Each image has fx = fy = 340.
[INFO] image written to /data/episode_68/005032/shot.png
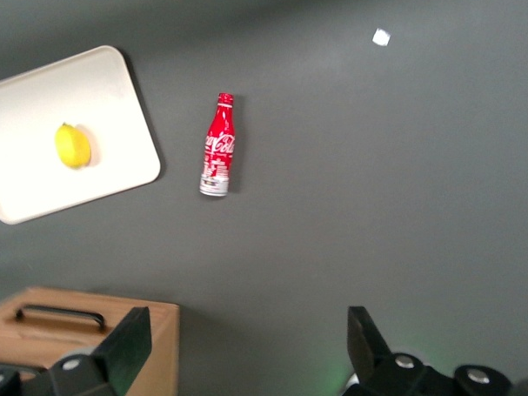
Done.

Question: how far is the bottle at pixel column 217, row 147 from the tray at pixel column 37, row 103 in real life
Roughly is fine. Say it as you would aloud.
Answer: Thirty-seven centimetres.

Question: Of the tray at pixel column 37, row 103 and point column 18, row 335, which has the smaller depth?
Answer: Point column 18, row 335.

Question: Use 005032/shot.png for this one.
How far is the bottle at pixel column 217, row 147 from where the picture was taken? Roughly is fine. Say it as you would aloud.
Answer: Sixty centimetres.

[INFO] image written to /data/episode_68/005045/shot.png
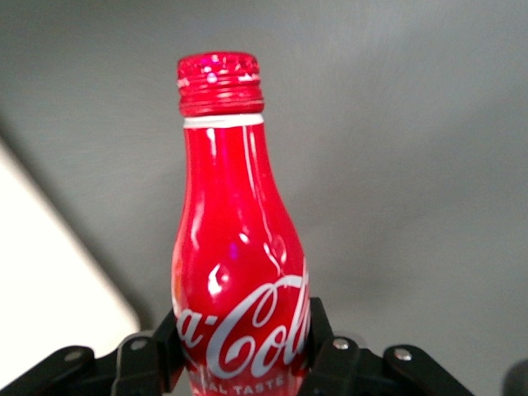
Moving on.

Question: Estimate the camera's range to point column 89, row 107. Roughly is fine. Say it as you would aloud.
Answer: Twenty-three centimetres.

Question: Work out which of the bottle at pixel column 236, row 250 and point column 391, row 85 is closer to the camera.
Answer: The bottle at pixel column 236, row 250.

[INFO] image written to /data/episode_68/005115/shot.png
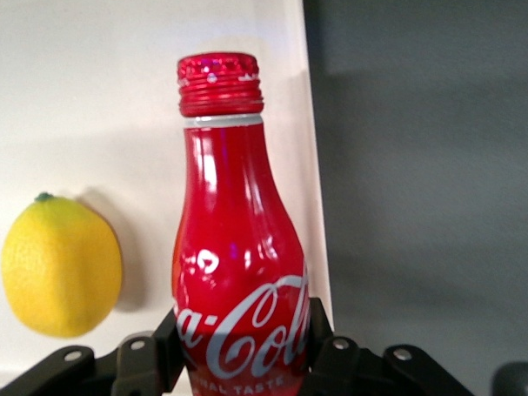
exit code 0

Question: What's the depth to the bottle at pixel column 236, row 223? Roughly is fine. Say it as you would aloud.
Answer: Eleven centimetres.

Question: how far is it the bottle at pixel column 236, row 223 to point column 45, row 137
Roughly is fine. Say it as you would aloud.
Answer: Sixteen centimetres.

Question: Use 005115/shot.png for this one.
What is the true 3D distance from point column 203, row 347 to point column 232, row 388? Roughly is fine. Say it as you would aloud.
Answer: Two centimetres.

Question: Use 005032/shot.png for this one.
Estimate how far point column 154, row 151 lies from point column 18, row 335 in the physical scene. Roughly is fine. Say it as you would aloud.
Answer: Thirty-eight centimetres.

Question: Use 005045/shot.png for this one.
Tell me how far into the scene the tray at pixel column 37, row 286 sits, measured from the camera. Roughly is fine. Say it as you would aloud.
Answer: Twenty-five centimetres.

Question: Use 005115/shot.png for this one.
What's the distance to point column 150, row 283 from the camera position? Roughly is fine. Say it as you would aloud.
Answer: Twenty-one centimetres.

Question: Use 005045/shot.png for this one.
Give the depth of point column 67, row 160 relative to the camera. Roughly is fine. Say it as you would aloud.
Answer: Twenty-three centimetres.

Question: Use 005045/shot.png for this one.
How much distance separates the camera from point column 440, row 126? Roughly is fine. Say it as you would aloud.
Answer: Twenty-three centimetres.

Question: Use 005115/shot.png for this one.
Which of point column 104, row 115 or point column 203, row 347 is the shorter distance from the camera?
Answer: Point column 203, row 347.

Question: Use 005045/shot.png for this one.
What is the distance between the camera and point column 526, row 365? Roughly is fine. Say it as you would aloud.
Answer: Twenty-seven centimetres.

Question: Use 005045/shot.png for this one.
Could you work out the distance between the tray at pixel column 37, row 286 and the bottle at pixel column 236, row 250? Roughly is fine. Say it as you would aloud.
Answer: Twenty-one centimetres.

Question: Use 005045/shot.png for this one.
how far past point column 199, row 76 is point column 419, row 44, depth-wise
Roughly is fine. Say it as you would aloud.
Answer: Eleven centimetres.

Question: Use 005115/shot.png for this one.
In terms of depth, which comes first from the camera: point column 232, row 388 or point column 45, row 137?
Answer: Point column 232, row 388.

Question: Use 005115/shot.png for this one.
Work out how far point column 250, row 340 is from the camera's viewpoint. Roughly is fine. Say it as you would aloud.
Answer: Eleven centimetres.

